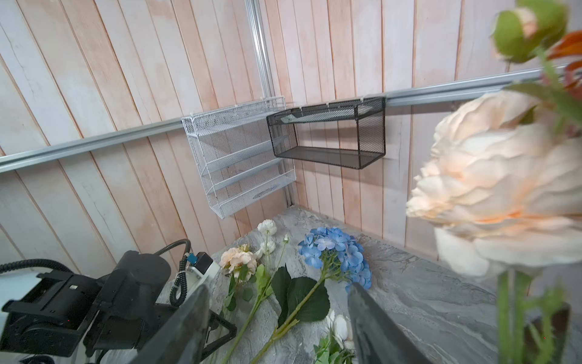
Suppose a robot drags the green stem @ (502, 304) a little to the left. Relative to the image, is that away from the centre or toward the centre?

toward the centre

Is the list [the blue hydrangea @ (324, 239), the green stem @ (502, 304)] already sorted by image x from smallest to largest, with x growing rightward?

yes

